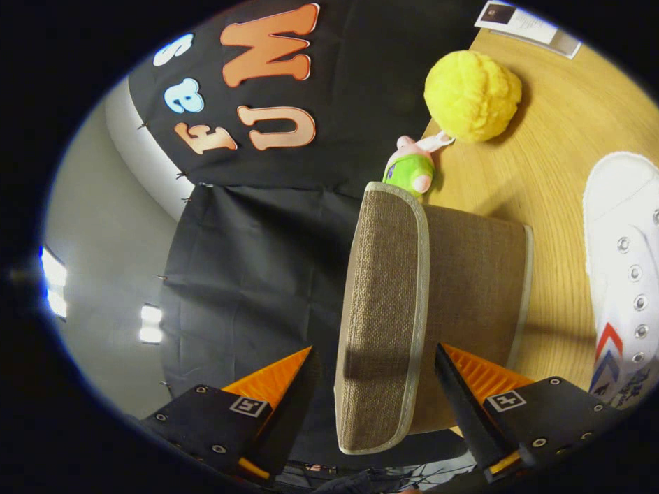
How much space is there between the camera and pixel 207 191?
4.023 ft

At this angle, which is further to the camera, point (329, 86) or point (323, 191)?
point (323, 191)

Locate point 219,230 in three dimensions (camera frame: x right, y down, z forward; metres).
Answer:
(-0.595, -0.100, 1.126)

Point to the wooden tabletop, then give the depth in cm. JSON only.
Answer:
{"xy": [551, 170], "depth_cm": 13.0}

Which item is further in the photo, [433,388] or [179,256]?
[179,256]

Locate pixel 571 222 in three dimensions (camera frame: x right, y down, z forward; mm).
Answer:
(199, -28, 109)

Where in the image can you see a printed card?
[528, 26]

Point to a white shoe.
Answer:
[643,267]

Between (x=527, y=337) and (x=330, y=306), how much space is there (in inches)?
33.63

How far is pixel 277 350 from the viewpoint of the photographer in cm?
89.1

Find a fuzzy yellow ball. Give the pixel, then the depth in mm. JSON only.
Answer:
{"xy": [472, 94], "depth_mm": 156}

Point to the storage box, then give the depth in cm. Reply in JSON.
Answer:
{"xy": [476, 287], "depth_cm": 16.2}

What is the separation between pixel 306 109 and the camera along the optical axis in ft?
2.127

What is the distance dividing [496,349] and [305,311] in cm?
86.5

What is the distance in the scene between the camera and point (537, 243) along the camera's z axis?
0.158 m

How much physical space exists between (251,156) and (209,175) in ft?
1.270

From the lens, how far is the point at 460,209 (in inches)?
14.25

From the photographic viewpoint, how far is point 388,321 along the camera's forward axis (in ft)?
0.431

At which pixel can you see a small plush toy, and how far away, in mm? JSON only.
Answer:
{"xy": [411, 170], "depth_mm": 427}

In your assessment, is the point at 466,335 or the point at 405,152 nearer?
the point at 466,335

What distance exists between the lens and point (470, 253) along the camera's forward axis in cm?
16.8

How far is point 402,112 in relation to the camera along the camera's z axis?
591 millimetres

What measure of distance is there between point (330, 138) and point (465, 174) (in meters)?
0.607
